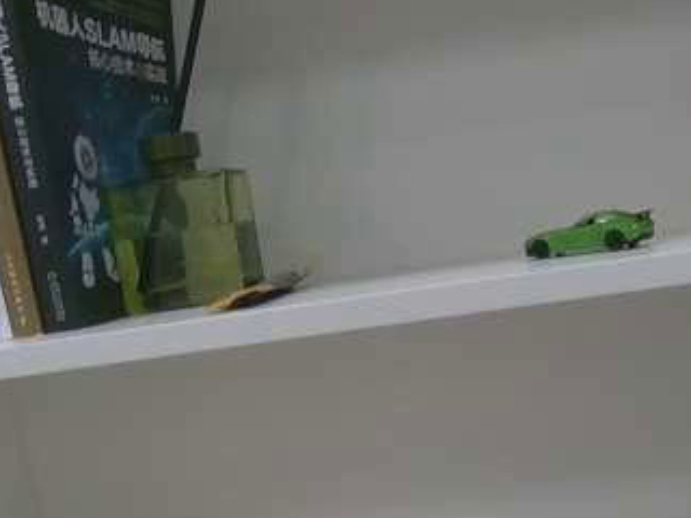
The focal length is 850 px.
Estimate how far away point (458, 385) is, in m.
0.715
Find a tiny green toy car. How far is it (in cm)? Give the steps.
Pixel: (605, 232)
Endpoints: (529, 239), (655, 227)
Apparent size = √((655 − 529)² + (239 − 227)²) = 127 px
Actual size ≈ 7.9 cm
Depth = focal length × actual size / apparent size = 850 × 7.9 / 127 = 52.9 cm
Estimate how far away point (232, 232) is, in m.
0.572
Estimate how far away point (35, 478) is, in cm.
74.9
